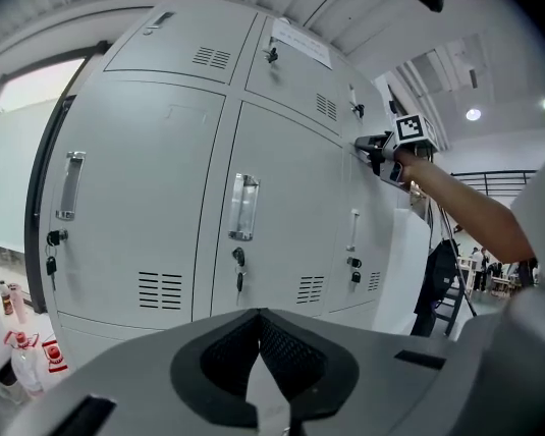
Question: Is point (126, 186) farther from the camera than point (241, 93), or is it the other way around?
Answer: point (241, 93)

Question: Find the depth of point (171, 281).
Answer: 19.1 centimeters

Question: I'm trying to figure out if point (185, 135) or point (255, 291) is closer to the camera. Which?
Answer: point (185, 135)

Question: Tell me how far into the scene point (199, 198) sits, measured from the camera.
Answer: 21.7 centimeters

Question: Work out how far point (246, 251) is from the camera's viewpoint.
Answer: 24.8 centimeters

